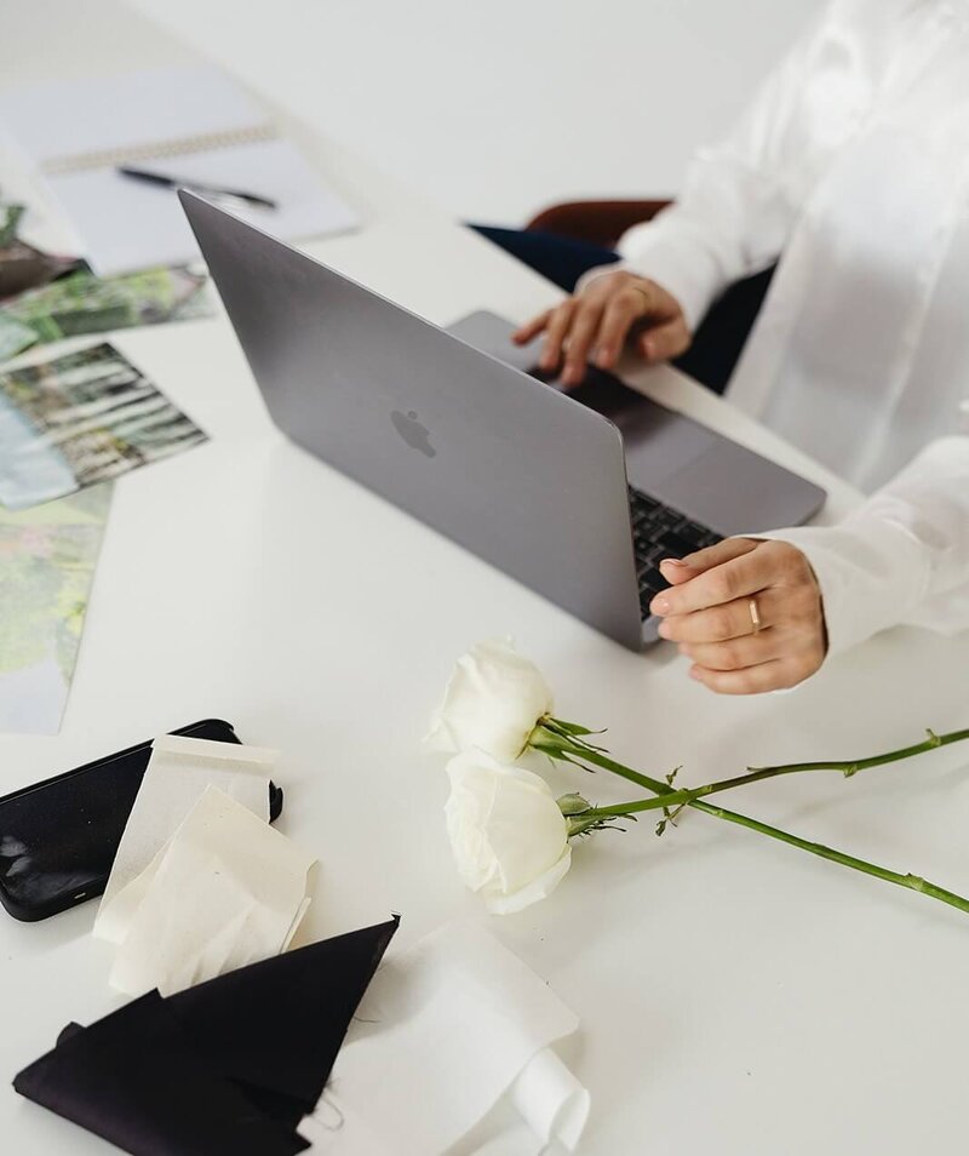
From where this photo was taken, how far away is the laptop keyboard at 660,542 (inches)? 42.9 inches.
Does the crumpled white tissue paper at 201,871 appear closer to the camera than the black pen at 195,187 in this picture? Yep.
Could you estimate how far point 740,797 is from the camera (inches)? 38.5 inches.
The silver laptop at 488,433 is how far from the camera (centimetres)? 99.2 centimetres.
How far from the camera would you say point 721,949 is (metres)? 0.918 metres.
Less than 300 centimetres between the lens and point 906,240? Yep.
